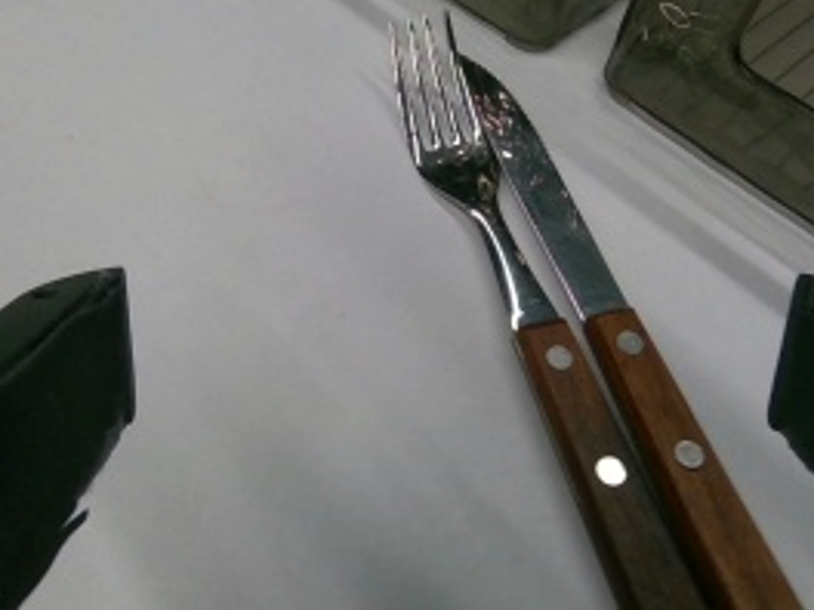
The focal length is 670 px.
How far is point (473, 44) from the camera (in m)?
0.23
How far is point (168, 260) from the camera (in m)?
0.18
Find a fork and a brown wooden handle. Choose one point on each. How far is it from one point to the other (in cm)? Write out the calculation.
Fork: at (649, 571), depth ~ 12.5 cm
Brown wooden handle: at (735, 565), depth ~ 12.5 cm
Difference in the image plane ~ 1.6 cm
Depth difference = 12.5 - 12.5 = 0.0 cm
Distance = sqrt(difference in the image plane**2 + depth difference**2) = sqrt(1.6**2 + 0.0**2) = 1.6 cm
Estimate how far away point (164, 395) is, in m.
0.15
